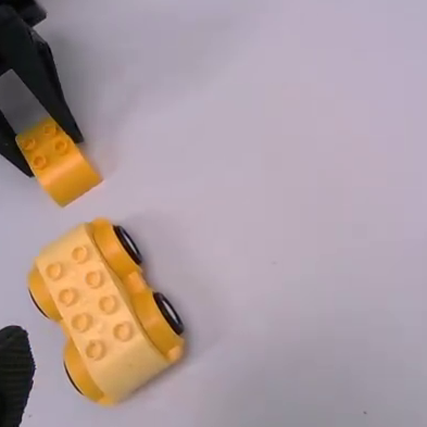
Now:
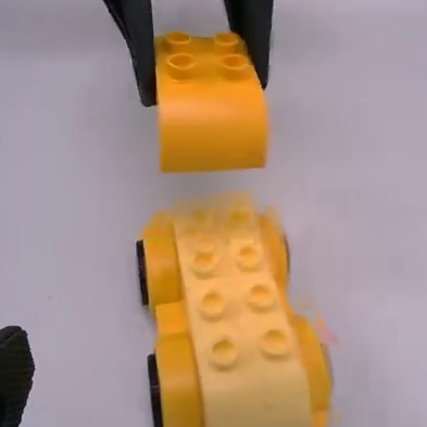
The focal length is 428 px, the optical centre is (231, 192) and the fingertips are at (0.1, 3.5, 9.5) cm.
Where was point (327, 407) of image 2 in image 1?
[177, 343]
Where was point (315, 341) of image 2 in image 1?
[155, 307]
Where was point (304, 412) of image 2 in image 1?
[154, 358]
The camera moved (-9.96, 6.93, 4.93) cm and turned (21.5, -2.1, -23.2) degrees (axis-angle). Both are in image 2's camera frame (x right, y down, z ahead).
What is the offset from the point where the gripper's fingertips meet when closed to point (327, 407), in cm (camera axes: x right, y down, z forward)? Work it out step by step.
Match in image 1: (177, 343)
Lens distortion: small
Without the rotation = (177, 343) rotated by (-21.5, 2.1, 23.2) degrees = (78, 513)
Parallax in x = 78 − 327 = -249 px
Pixels from centre = 78 − 231 = -153 px
Depth = (focal length × move right − pixels from centre × move ahead) / parallax = (428 × (-9.96) − (-153) × 4.93) / (-249) = (-4262.88 − (-754.29)) / (-249) = -3508.59 / (-249) = 14.1 cm
Right of the camera = (x − centre x) × depth / focal length = (327 − 231) × 14.1 / 428 = 3.2 cm
Down from the camera = (y − centre y) × depth / focal length = (407 − 192) × 14.1 / 428 = 7.1 cm
Offset = (right, down, depth) − fingertips = (3.2, 7.1, 14.1) − (0.1, 3.5, 9.5) = (3.1, 3.6, 4.6) cm
If I closed now, would that point be between the fingertips? no
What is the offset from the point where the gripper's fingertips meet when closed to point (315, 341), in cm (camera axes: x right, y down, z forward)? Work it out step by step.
Match in image 1: (155, 307)
Lens distortion: small
Without the rotation = (155, 307) rotated by (-21.5, 2.1, 23.2) degrees = (77, 455)
Parallax in x = 77 − 315 = -238 px
Pixels from centre = 77 − 231 = -154 px
Depth = (focal length × move right − pixels from centre × move ahead) / parallax = (428 × (-9.96) − (-154) × 4.93) / (-238) = (-4262.88 − (-759.22)) / (-238) = -3503.66 / (-238) = 14.7 cm
Right of the camera = (x − centre x) × depth / focal length = (315 − 231) × 14.7 / 428 = 2.9 cm
Down from the camera = (y − centre y) × depth / focal length = (341 − 192) × 14.7 / 428 = 5.1 cm
Offset = (right, down, depth) − fingertips = (2.9, 5.1, 14.7) − (0.1, 3.5, 9.5) = (2.8, 1.6, 5.2) cm
If I closed now, would that point be between the fingertips? no
